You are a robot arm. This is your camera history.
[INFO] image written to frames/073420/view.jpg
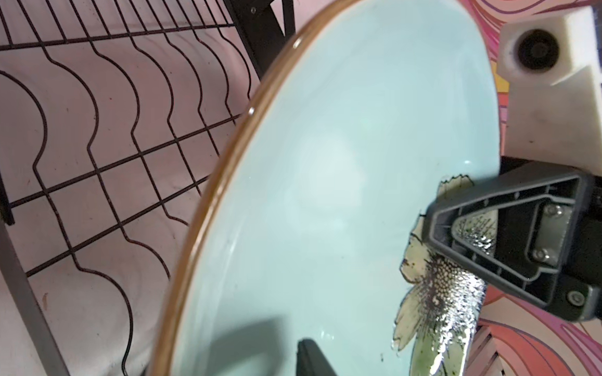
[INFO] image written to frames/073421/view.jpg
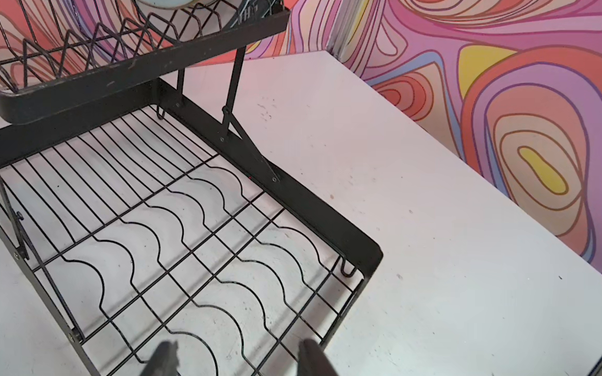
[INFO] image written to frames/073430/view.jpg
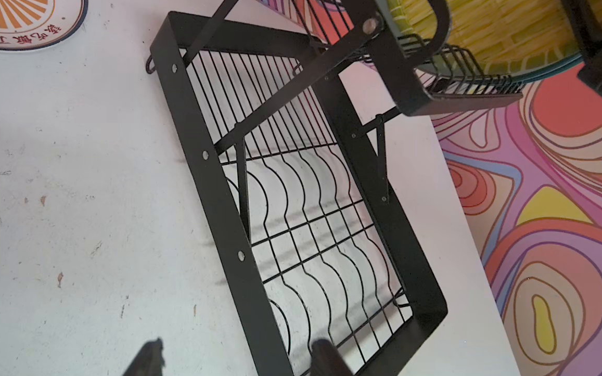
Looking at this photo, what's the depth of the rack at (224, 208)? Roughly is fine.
32 centimeters

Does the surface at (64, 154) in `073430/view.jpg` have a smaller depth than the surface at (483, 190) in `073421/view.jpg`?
yes

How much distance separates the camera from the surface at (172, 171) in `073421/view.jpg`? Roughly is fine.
46 centimeters

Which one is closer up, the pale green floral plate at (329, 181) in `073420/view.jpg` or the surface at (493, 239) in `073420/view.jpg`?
the pale green floral plate at (329, 181) in `073420/view.jpg`

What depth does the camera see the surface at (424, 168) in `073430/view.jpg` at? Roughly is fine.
79 centimeters

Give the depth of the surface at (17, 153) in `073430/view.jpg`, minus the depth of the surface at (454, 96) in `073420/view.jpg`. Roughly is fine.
11 centimeters

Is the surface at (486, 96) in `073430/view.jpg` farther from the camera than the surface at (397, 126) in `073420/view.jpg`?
yes

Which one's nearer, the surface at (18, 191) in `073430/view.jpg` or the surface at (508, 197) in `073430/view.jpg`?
the surface at (18, 191) in `073430/view.jpg`

